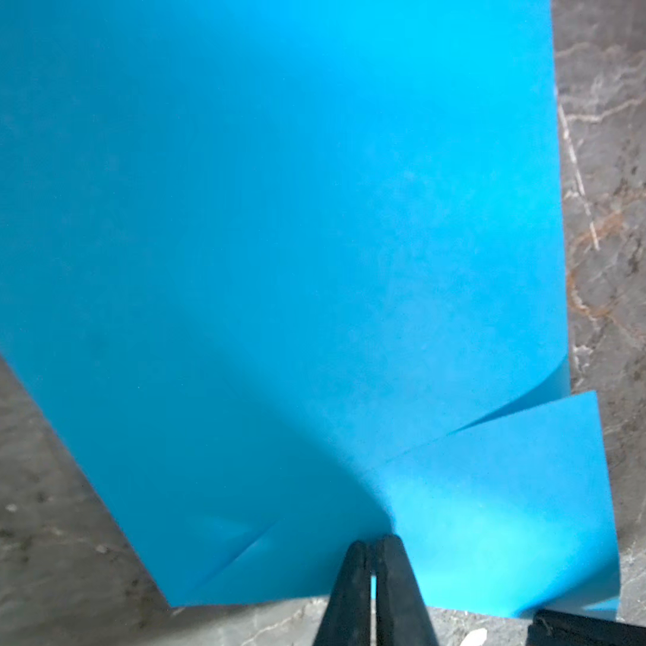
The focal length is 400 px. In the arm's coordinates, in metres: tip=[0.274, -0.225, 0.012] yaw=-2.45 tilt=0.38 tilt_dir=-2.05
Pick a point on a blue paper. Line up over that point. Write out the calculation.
Blue paper: at (234, 211)
Going straight down, the gripper lands at: (365, 558)
Gap right in the picture ~ -0.023 m
Gap up in the picture ~ 0.076 m
Picture right, in the arm's axes = (cos(yaw), sin(yaw)) = (cos(-2.45), sin(-2.45)) = (-0.770, -0.638)
Picture up, in the arm's axes = (-sin(yaw), cos(yaw)) = (0.638, -0.770)
Move = gap right * picture right + gap up * picture up = -0.023 * (-0.770, -0.638) + 0.076 * (0.638, -0.770) = (0.066, -0.044) m
Goal = tip + move = (0.274, -0.225) + (0.066, -0.044) = (0.340, -0.269) m
Length of the move = sqrt(0.066**2 + (-0.044)**2) = 0.079 m
Lined up before moving (within 0.02 m)? 0.079 >= 0.02, so no
